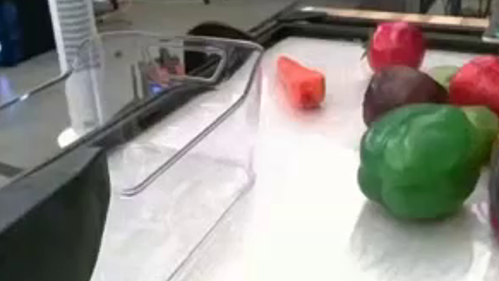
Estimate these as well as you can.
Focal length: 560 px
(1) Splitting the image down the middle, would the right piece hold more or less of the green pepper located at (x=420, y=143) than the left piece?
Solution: more
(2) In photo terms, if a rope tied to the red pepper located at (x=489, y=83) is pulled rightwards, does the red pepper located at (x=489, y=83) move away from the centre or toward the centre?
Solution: away from the centre
